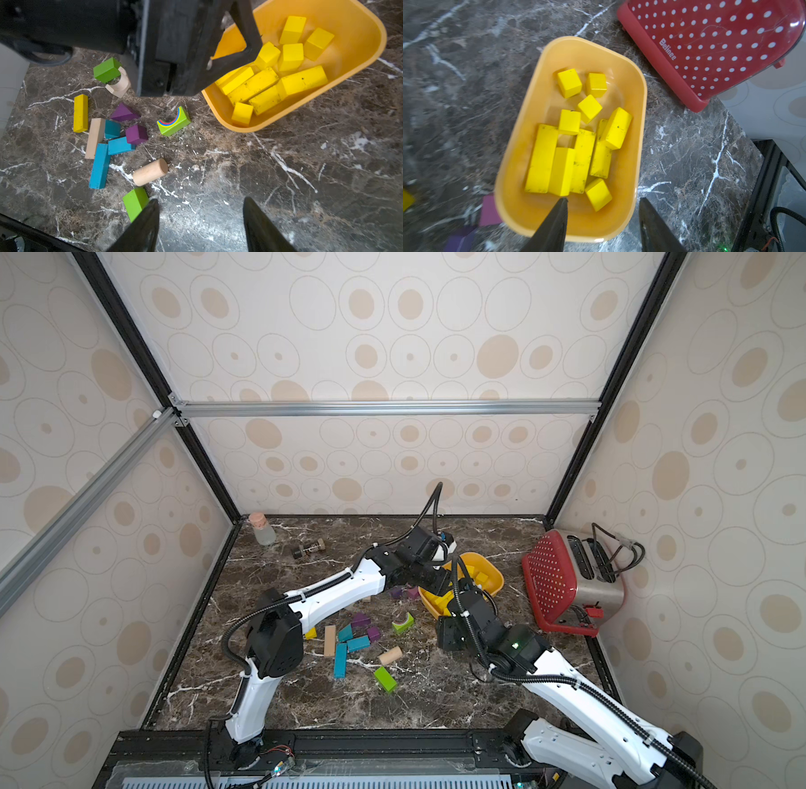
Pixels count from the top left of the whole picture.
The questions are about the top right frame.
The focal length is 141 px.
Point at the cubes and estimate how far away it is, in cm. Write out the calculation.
Position in the image: (569, 83)
Endpoints: (559, 86), (580, 79)
Apparent size = √((580 - 559)² + (86 - 79)²) = 22 px
Physical size ≈ 3.5 cm
Depth = focal length × physical size / apparent size = 141 × 3.5 / 22 = 22.4 cm
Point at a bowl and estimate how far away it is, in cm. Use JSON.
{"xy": [643, 91], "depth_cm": 22.7}
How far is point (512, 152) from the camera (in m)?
0.158
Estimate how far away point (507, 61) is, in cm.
23.9
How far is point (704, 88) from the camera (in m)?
0.272
